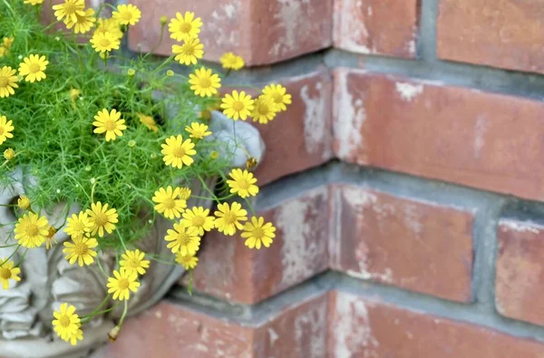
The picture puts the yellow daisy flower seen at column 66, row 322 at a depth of 92.6 centimeters.
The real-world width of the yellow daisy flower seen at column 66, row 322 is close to 2.4 centimeters.
